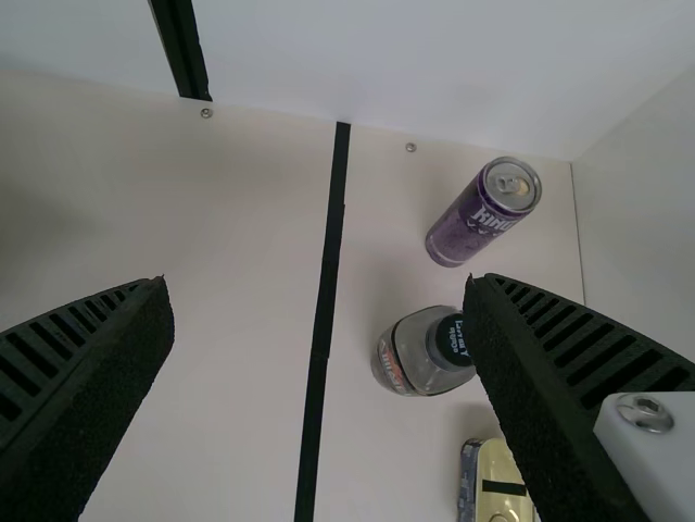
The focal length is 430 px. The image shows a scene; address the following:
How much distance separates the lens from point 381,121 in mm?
533

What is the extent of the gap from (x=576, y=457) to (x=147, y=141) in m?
0.533

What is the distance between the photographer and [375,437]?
1.394 feet

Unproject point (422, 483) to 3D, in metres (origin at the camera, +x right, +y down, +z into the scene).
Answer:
(0.074, 0.220, 0.418)

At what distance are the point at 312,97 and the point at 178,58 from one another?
151 mm

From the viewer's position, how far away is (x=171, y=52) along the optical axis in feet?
1.495

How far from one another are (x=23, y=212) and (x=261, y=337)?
28.4cm

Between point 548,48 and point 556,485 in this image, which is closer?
point 556,485

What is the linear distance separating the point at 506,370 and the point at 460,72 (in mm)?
434

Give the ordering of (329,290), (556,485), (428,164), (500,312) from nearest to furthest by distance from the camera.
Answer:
(556,485) < (500,312) < (329,290) < (428,164)

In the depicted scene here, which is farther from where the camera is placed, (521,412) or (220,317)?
(220,317)

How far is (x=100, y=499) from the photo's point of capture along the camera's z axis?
373 mm

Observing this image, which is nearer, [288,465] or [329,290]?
[288,465]

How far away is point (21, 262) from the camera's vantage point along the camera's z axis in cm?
42.8

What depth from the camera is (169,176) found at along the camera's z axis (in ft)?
1.581

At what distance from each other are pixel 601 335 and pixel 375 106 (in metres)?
0.471

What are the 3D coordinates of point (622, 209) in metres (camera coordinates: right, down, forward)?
(0.309, -0.057, 0.476)

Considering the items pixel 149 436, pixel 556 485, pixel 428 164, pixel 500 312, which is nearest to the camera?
pixel 556 485

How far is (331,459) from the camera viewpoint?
16.24 inches

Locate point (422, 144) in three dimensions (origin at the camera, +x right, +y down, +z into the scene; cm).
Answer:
(9.6, -14.9, 54.9)

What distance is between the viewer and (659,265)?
420mm

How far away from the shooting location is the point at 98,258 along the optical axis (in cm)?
44.1

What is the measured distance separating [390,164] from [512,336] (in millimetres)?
464
